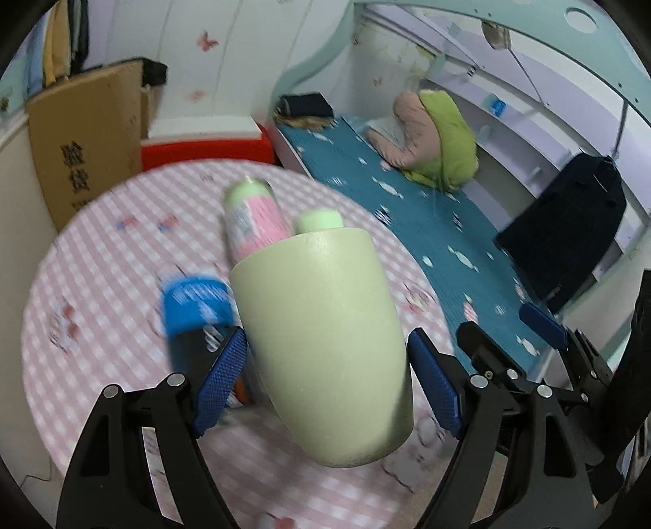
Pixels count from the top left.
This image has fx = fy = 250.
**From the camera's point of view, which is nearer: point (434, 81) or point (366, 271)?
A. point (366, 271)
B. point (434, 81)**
A

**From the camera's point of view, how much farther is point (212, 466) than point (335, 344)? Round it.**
2 inches

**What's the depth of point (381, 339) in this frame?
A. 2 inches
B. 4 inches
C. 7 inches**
B

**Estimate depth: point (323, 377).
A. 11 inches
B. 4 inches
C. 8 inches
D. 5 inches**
B

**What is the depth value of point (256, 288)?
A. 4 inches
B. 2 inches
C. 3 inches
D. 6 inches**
A

